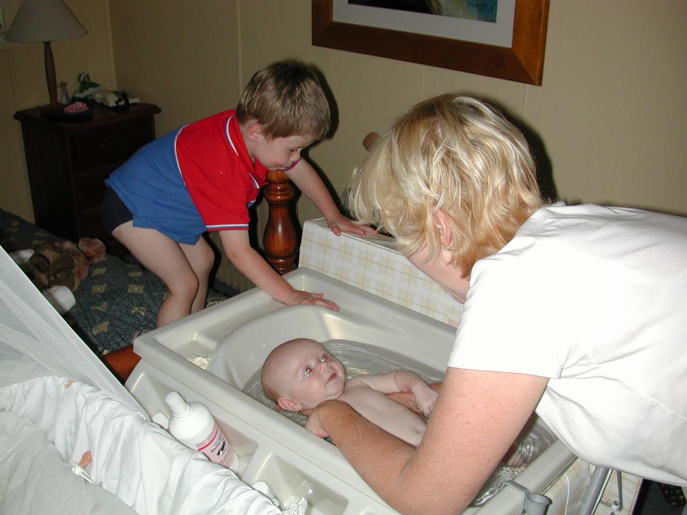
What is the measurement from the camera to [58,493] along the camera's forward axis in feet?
3.07

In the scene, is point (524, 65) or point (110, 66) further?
point (110, 66)

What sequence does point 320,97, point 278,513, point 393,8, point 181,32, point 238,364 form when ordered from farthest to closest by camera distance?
point 181,32 → point 393,8 → point 320,97 → point 238,364 → point 278,513

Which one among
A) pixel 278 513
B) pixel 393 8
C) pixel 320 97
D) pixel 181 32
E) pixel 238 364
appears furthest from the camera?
pixel 181 32

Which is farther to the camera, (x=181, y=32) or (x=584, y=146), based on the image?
(x=181, y=32)

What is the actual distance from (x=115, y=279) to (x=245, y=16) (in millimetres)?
1224

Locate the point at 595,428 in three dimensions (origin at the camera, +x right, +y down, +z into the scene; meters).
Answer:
(0.31, 0.21, 0.75)

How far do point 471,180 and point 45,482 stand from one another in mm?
790

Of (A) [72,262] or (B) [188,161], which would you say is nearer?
(B) [188,161]

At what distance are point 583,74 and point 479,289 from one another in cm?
124

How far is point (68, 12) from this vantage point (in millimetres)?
2654

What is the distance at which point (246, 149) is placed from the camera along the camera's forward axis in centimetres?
159

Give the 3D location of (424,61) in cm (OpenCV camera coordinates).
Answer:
(27, -64, 200)

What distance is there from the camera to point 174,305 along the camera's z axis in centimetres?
174

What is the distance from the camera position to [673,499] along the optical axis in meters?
1.77

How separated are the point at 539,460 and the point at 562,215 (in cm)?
36

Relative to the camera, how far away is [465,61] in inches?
74.5

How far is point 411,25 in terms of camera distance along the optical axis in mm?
2004

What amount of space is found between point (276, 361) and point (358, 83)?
1.34m

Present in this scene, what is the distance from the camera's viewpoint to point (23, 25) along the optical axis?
8.33 ft

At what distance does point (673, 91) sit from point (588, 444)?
1.14 meters

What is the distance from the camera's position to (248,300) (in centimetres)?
138

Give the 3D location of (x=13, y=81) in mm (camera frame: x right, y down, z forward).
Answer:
(-1565, -835, 2908)
